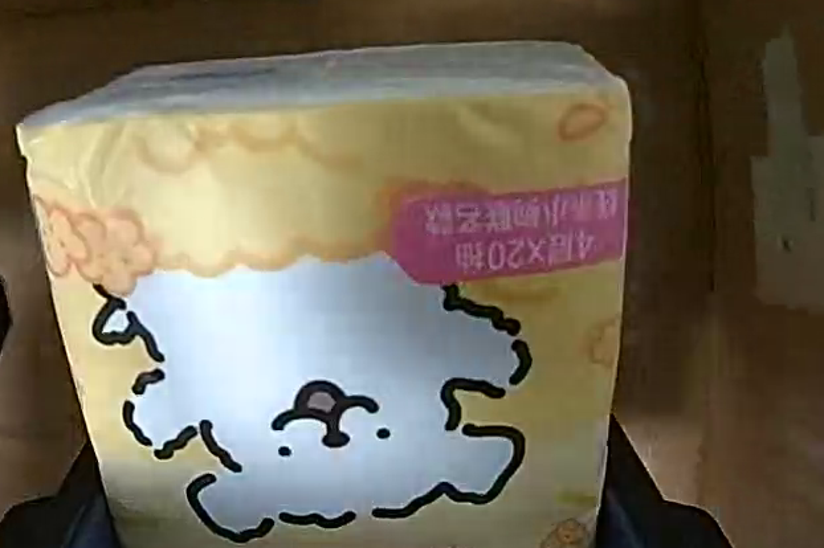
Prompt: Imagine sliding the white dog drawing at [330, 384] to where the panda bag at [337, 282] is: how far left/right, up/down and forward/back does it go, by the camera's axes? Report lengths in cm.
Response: 0.1 centimetres right, 1.1 centimetres up, 0.3 centimetres back

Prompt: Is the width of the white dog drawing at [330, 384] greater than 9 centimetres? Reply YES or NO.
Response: NO

